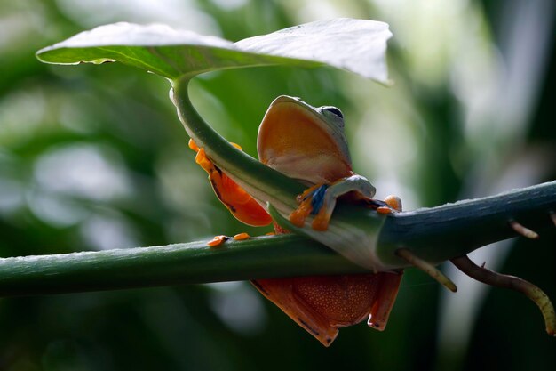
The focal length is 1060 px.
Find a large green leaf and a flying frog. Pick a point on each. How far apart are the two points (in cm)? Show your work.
Large green leaf: pixel (226, 53), depth ≈ 23.3 cm
Flying frog: pixel (326, 182), depth ≈ 27.4 cm
Difference across the image ≈ 3.7 cm
Depth difference = 27.4 - 23.3 = 4.1 cm
Distance = √(difference across the image² + depth difference²) = √(3.7² + 4.1²) = 5.5 cm
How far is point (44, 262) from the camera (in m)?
0.246
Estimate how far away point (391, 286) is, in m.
0.287
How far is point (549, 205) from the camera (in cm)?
24.4
